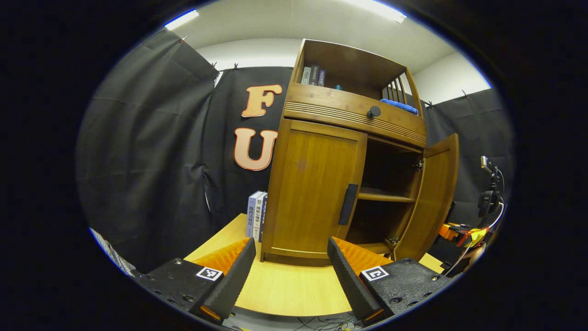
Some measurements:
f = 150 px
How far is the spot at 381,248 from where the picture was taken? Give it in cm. 48.5
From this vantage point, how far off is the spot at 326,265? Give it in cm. 50.4
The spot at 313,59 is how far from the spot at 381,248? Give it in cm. 118.7
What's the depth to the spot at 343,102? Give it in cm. 42.9
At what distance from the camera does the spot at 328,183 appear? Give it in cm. 44.0
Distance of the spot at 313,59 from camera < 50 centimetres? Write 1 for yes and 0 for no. 0
